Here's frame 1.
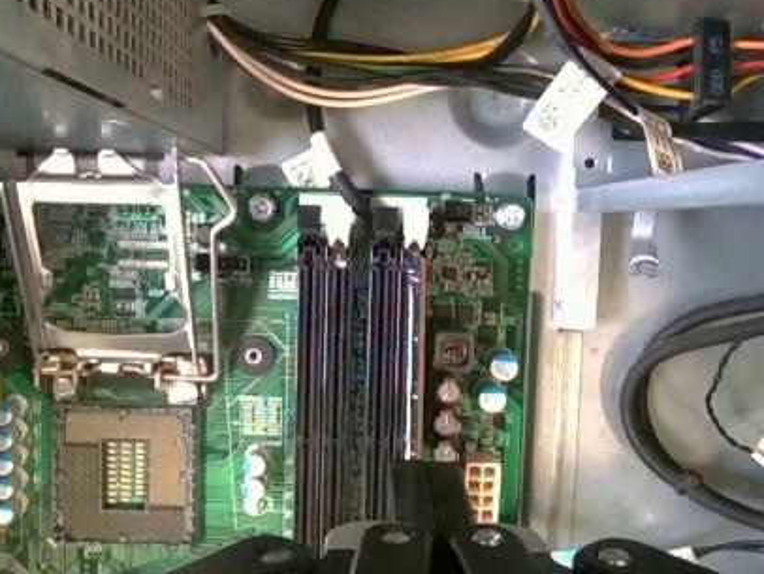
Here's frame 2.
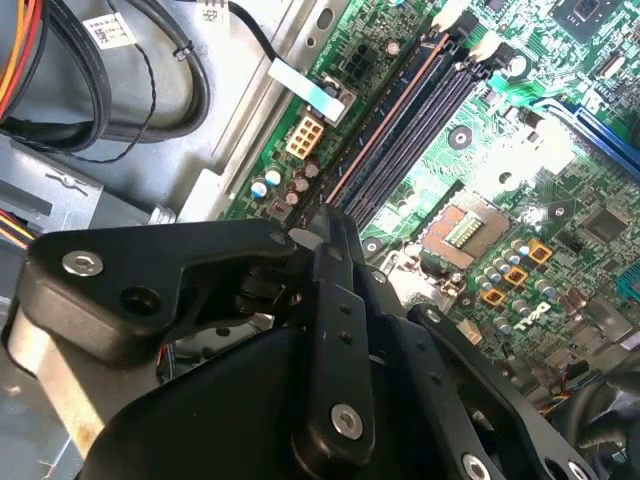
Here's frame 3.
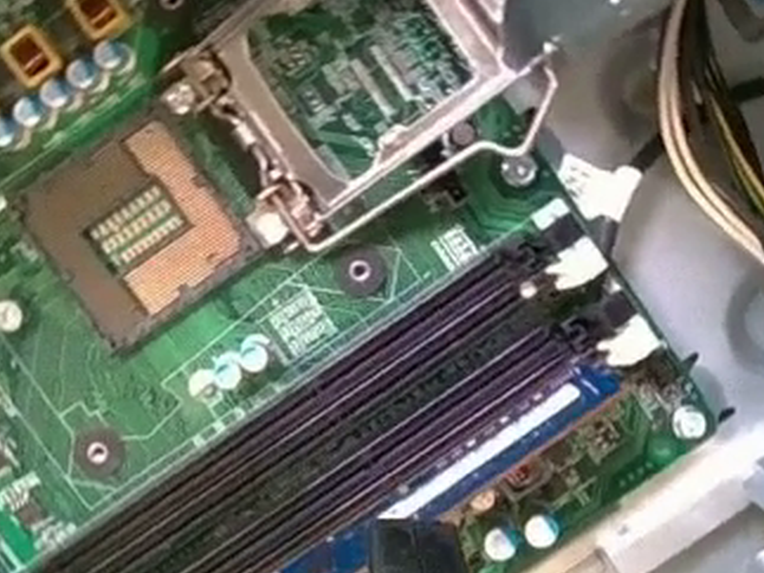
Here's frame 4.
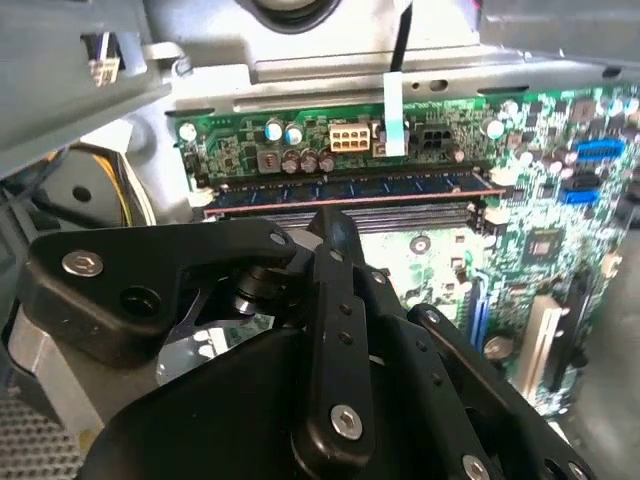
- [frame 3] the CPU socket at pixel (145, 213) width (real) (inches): 1.6
